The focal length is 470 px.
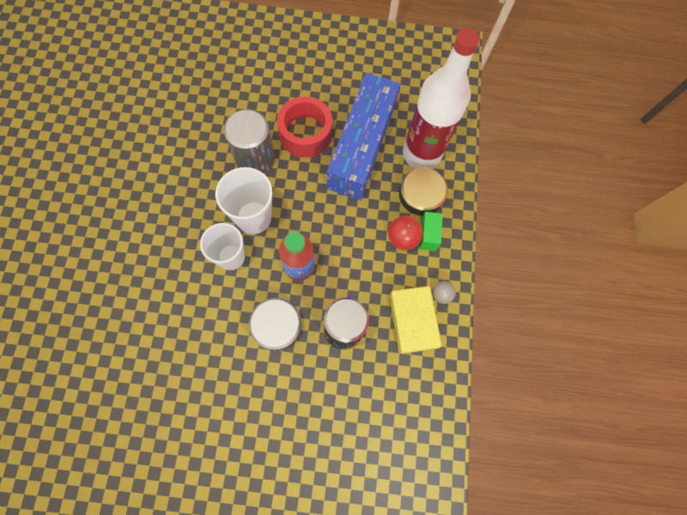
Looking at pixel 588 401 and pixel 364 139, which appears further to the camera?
pixel 588 401

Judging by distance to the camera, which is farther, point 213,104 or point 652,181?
point 652,181

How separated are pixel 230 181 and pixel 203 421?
1.281ft

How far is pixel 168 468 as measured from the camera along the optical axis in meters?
0.727

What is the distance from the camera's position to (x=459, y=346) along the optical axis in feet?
2.618

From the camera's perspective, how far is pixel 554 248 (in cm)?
166.9

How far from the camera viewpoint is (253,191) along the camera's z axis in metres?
0.820

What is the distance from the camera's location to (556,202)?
1.722m

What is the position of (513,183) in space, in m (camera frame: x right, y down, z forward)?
(0.629, -0.276, 1.737)

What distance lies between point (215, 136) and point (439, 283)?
0.502 m

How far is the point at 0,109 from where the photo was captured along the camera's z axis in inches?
35.20

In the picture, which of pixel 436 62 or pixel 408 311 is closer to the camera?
pixel 408 311

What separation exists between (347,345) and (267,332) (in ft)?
0.442

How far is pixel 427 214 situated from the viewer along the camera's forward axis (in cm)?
81.9

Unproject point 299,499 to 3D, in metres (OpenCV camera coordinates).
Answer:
(-0.068, 0.374, 0.721)

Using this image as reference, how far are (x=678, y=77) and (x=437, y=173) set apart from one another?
66.54 inches

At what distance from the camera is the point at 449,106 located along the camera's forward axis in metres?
0.703
